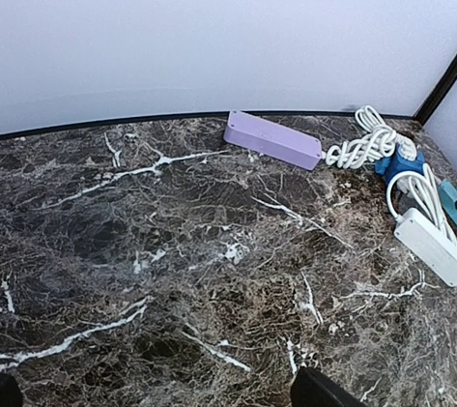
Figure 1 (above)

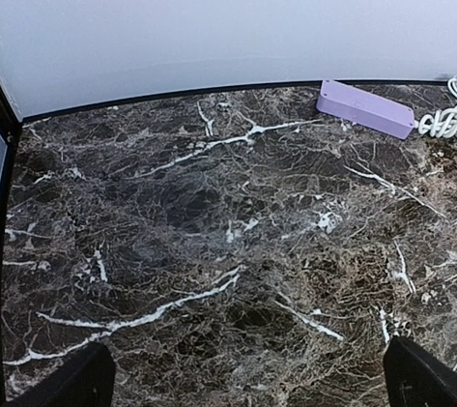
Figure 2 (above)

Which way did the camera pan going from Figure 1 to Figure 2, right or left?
Left.
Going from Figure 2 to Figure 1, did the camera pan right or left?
Right.
